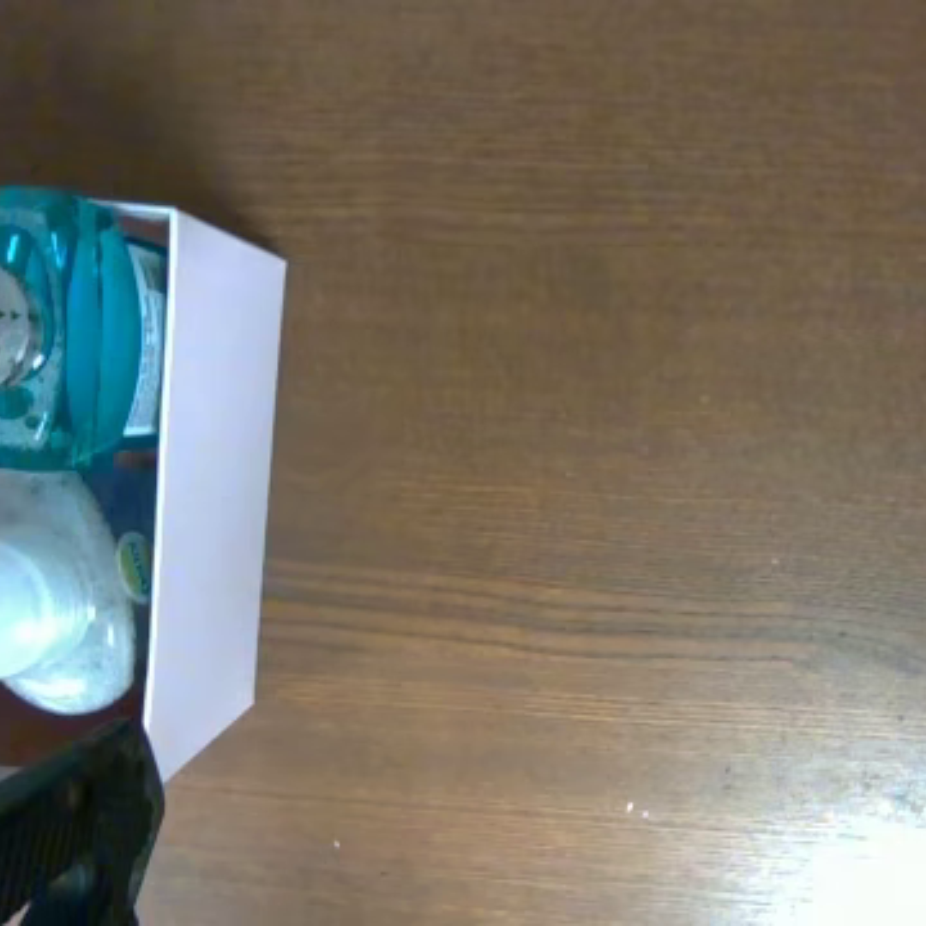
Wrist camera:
(1) Would moving the gripper 0.18 m in its pointing direction leave it still before the teal mouthwash bottle?
Solution: no
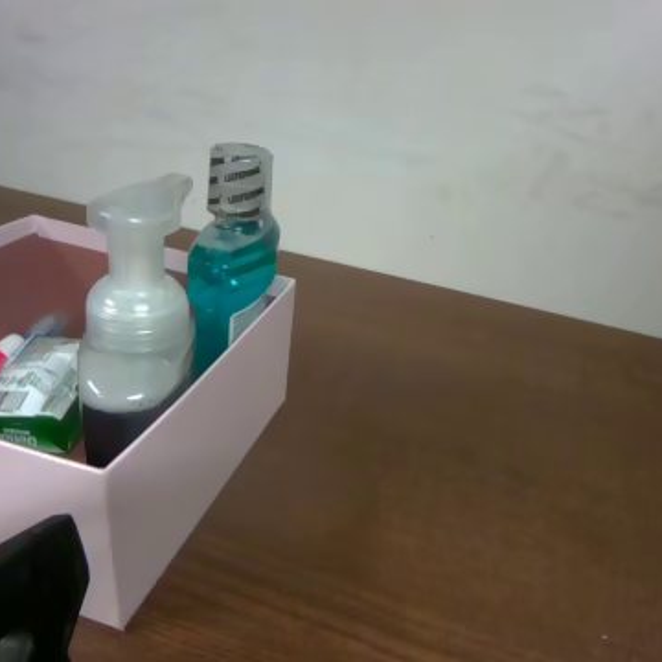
(2) Would moving the gripper 0.3 m in its pointing direction leave it still before the teal mouthwash bottle?
Solution: no
